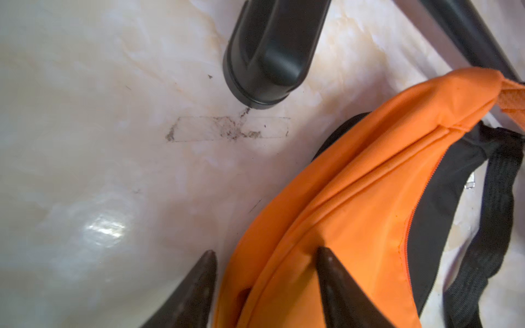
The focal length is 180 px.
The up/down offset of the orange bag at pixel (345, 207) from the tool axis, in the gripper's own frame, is 2.6 centimetres up.
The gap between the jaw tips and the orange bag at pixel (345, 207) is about 4.9 centimetres.
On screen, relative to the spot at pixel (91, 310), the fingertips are higher.
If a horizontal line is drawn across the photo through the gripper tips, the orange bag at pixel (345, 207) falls above it.
